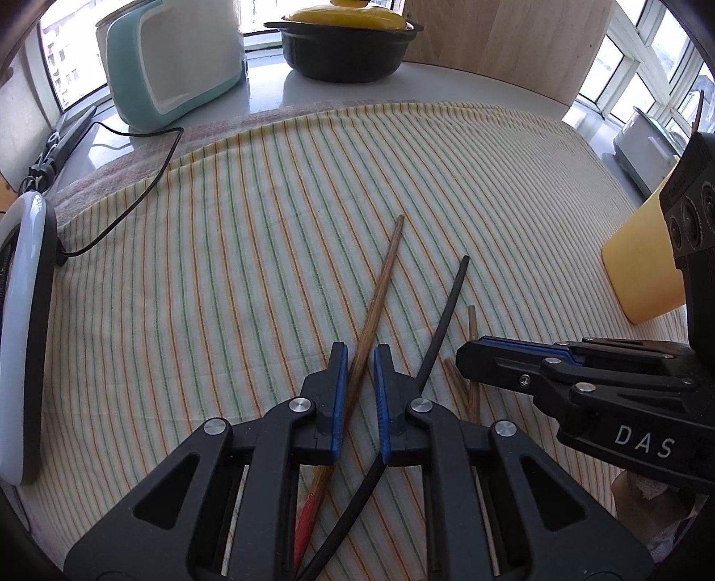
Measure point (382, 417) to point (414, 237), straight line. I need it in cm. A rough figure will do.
11 cm.

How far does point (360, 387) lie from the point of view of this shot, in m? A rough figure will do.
0.12 m.

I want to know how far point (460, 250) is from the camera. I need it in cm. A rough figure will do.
17 cm.

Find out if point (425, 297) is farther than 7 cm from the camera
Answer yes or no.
Yes.

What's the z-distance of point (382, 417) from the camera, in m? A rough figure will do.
0.08 m.

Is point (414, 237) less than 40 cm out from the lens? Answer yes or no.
Yes.

